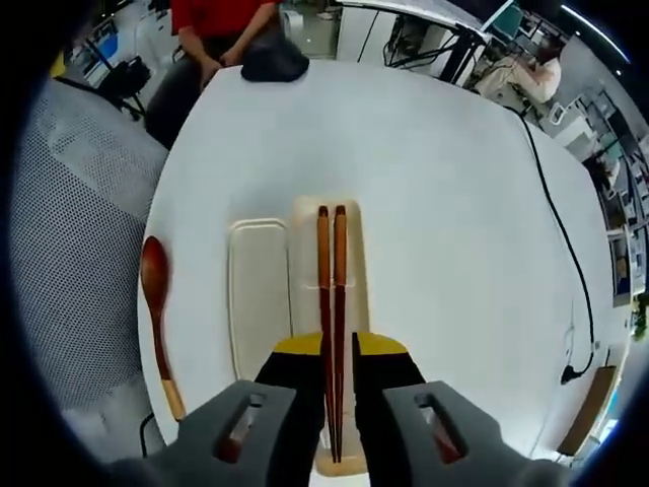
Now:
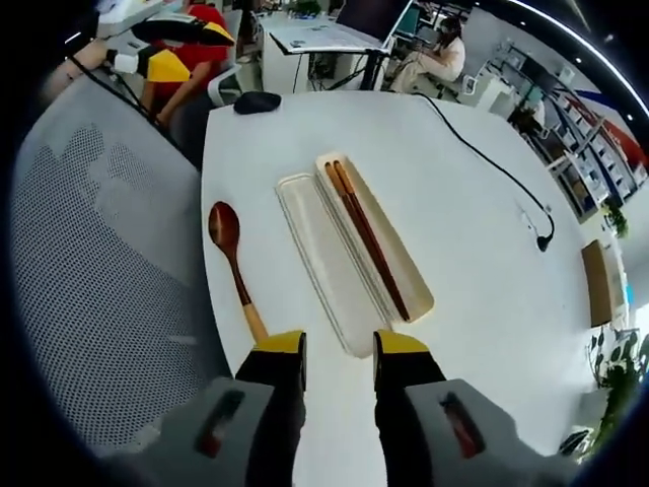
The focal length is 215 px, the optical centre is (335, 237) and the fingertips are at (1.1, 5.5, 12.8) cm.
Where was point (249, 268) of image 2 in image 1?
[174, 338]
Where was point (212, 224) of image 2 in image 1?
[143, 263]
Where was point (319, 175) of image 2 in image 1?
[296, 229]
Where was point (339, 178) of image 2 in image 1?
[333, 246]
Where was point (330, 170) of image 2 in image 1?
[323, 225]
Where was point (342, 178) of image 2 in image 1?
[337, 248]
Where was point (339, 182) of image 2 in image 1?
[329, 254]
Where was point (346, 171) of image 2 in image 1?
[348, 237]
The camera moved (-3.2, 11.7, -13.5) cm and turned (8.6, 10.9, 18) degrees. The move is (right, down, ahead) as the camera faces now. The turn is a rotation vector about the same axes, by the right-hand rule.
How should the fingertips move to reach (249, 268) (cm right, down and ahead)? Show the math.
Same point in image 1: (174, 338)
Lens distortion: too large to triangulate
Depth: about 22.5 cm
Right of the camera: about -9.5 cm
Down from the camera: about 3.4 cm
Offset = (right, down, depth) - fingertips = (-9.5, 3.4, 22.5) - (1.1, 5.5, 12.8) = (-10.6, -2.1, 9.7) cm
Would the fingertips close on that exact spot? no
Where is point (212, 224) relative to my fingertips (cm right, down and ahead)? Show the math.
Same point in image 1: (143, 263)
Lens distortion: too large to triangulate
Depth: about 22.7 cm
Right of the camera: about -14.7 cm
Down from the camera: about -1.6 cm
Offset = (right, down, depth) - fingertips = (-14.7, -1.6, 22.7) - (1.1, 5.5, 12.8) = (-15.8, -7.1, 9.9) cm
Would the fingertips close on that exact spot? no
